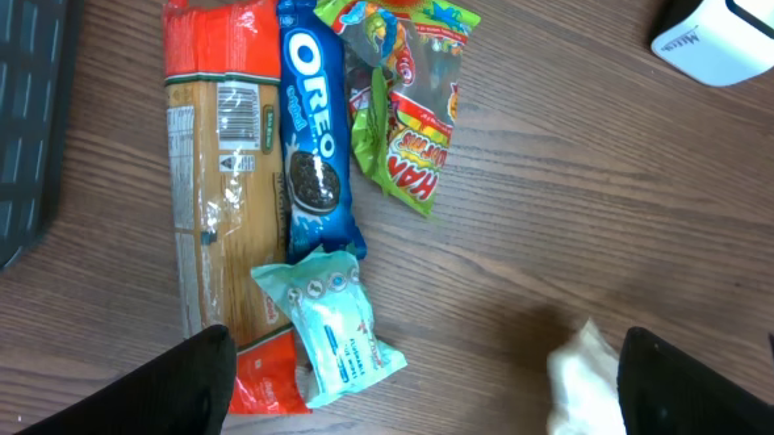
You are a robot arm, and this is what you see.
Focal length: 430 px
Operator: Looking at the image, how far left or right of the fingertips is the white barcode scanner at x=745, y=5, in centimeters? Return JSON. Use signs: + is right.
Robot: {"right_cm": 25.3}
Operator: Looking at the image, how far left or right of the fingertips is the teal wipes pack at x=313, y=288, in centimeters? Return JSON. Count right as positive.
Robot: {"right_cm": -7.4}
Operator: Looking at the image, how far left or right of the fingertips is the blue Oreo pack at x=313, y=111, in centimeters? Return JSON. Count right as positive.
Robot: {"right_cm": -7.6}
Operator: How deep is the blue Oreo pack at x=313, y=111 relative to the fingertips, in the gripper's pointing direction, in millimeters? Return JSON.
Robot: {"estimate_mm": 224}
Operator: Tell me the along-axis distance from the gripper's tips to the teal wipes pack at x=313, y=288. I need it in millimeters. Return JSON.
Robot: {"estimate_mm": 165}
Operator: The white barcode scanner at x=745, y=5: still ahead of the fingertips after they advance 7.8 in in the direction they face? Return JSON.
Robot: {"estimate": true}
